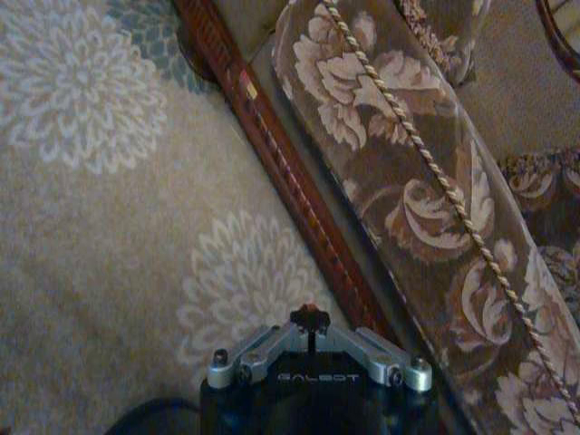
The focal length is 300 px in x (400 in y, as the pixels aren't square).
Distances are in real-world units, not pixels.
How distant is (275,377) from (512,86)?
1332mm

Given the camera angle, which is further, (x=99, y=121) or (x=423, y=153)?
(x=99, y=121)

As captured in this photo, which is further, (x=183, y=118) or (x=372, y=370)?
(x=183, y=118)

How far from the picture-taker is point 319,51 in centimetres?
52.6

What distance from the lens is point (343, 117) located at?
0.540m

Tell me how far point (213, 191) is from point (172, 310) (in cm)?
23.9

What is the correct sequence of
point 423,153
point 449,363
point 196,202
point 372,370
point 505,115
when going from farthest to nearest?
point 505,115 > point 196,202 > point 449,363 > point 423,153 > point 372,370

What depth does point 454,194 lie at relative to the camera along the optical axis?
51.3cm

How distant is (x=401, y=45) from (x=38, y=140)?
63.8 cm

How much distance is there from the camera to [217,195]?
2.352ft

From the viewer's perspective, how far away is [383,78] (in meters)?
0.507

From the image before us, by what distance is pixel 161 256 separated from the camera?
0.581 m

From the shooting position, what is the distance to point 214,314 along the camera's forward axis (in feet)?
2.011

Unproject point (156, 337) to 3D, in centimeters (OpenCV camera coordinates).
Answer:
(-24.7, 15.8, 52.7)

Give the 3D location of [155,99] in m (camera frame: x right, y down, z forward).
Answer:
(-0.325, -0.213, 0.691)

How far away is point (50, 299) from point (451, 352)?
699 mm

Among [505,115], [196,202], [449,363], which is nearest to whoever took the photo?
[449,363]

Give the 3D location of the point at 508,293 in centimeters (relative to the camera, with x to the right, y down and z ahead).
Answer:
(38.0, 9.7, 51.9)

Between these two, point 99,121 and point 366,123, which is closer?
point 366,123

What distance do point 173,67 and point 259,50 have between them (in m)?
0.247

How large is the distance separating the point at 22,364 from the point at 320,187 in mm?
574

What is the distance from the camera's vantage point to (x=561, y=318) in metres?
0.561

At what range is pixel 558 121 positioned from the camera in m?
1.094
